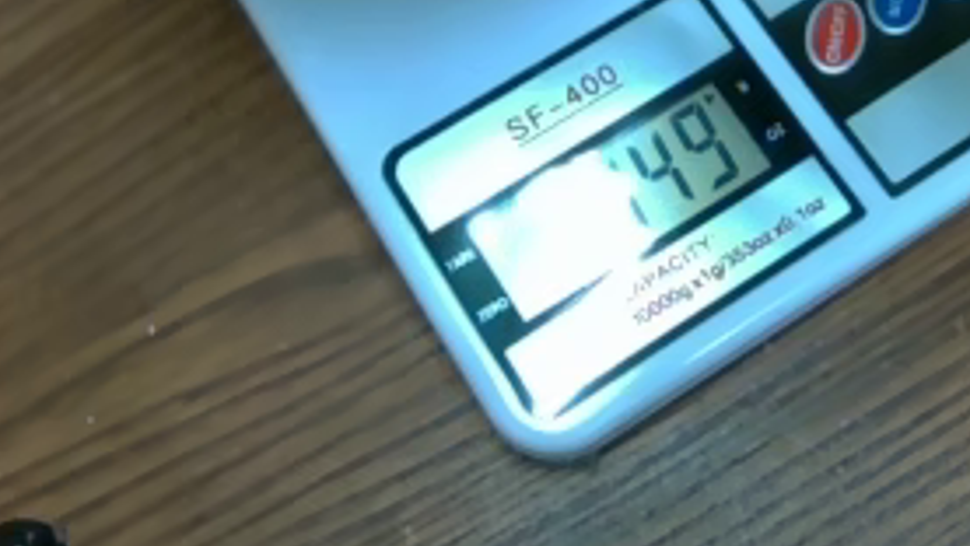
**Question:** How far is the display at <618, 197> from me, looking through this camera? Give it in inches.
**Answer:** 8.0 in

**Question:** Please estimate the real-world length of the display at <618, 197>, taking its longest visible dimension. Give it in inches.
**Answer:** 2.0 in

**Question:** I'm about to grab the display at <618, 197>. How wide is it? Give it in inches.
**Answer:** 0.8 in

**Question:** Estimate depth: the scale. Give it in inches.
**Answer:** 8.3 in

